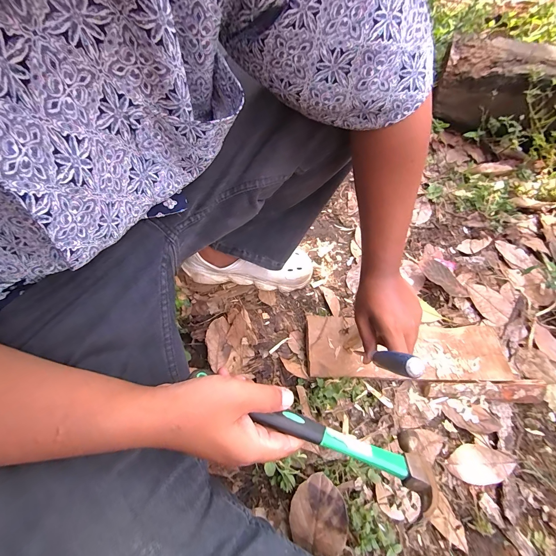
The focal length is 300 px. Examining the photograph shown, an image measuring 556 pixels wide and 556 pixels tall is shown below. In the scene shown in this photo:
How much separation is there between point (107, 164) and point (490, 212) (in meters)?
0.89

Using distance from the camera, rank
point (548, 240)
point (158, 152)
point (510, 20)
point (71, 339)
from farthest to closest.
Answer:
1. point (510, 20)
2. point (548, 240)
3. point (71, 339)
4. point (158, 152)

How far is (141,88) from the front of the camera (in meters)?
0.20

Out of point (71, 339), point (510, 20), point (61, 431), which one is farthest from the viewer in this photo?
point (510, 20)

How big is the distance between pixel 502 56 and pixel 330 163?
82.9 centimetres

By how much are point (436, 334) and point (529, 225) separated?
457 millimetres

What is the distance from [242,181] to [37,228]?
0.21 meters

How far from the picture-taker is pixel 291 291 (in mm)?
640

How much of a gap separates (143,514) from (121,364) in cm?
13.0

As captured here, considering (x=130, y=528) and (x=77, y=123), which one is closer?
(x=77, y=123)

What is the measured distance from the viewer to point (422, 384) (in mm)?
569

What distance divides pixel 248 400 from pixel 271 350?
12.36 inches

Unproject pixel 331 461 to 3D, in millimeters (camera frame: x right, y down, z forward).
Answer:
(87, 297, 478)

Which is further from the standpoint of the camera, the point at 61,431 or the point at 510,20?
the point at 510,20

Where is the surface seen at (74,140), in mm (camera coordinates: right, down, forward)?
(-128, -86, 186)

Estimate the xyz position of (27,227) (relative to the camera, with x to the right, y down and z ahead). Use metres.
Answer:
(-0.173, -0.035, 0.204)

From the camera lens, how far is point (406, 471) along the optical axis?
0.29 meters

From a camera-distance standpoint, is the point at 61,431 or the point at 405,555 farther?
the point at 405,555

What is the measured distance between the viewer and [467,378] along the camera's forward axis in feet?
1.81

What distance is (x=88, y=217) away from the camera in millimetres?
213

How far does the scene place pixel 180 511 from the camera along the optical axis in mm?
259

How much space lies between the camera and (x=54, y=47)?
6.25 inches

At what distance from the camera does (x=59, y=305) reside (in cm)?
27.9
